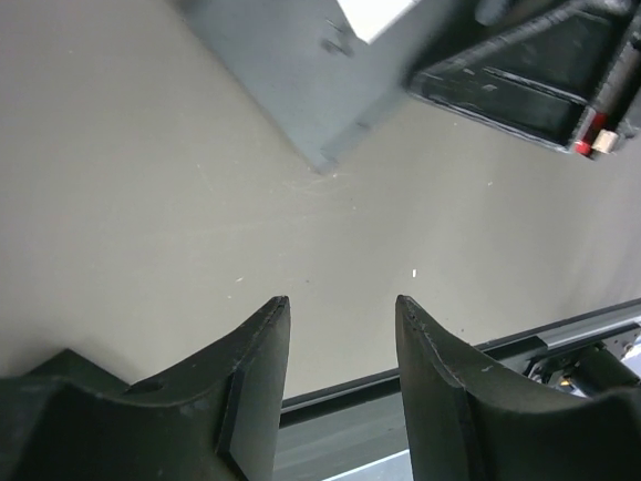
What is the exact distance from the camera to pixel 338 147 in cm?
24.5

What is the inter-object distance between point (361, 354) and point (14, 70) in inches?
12.14

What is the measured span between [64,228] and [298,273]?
0.464 feet

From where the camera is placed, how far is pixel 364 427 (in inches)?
17.49

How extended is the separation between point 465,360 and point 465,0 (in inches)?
7.74

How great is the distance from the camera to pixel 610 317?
530 mm

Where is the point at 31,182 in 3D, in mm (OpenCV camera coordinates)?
(-137, -28, 210)

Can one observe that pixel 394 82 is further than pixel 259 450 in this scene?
Yes

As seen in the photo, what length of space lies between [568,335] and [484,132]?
0.343 m

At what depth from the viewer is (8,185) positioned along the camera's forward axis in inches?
8.17

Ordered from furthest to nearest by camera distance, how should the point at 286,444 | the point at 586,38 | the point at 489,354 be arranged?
the point at 489,354, the point at 286,444, the point at 586,38

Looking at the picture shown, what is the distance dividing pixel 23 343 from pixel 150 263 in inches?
3.42

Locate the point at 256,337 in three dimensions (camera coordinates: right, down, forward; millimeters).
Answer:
(-15, 23, 103)

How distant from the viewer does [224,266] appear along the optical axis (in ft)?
0.909

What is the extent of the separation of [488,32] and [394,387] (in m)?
0.339

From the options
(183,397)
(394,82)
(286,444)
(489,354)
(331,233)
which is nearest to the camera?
(183,397)

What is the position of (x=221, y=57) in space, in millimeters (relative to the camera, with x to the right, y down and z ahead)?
(-44, -82, 196)

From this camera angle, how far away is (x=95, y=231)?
0.235m

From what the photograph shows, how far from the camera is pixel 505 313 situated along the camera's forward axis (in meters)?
0.433

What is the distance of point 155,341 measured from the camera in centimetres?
29.1

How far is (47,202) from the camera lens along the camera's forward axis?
21.8cm

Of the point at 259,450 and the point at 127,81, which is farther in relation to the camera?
the point at 127,81
